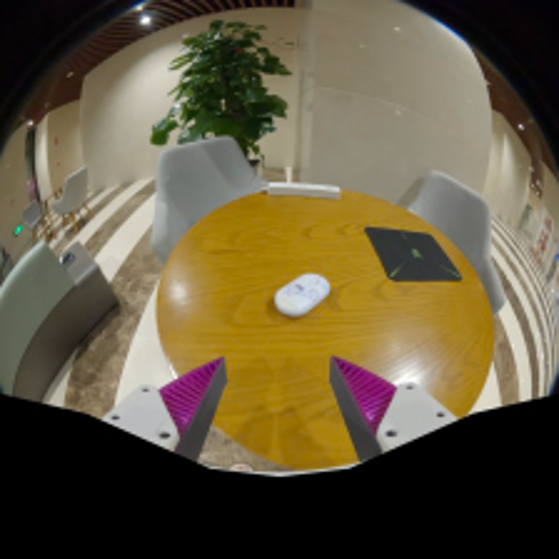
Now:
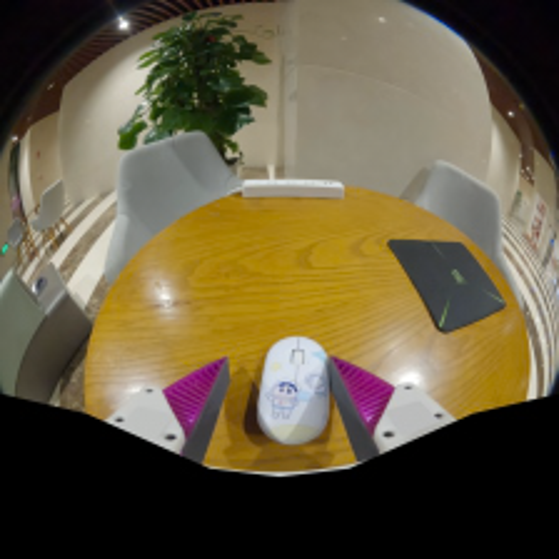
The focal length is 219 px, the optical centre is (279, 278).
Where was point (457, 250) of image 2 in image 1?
[423, 238]
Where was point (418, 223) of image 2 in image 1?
[394, 218]
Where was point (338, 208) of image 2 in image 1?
[334, 206]
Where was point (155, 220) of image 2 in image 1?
[189, 209]
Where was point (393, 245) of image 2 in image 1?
[368, 231]
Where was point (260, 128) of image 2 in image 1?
[280, 132]
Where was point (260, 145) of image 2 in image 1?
[279, 148]
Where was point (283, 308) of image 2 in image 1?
[292, 256]
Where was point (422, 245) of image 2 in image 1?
[392, 232]
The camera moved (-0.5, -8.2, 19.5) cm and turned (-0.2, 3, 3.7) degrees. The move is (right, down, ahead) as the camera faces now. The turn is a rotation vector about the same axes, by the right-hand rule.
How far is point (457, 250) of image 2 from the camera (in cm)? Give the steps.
Match in image 1: (423, 238)
Lens distortion: too large to triangulate
Depth ≈ 35.0 cm
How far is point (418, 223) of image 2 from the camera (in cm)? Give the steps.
Match in image 1: (394, 218)
Lens distortion: too large to triangulate
Depth ≈ 41.9 cm
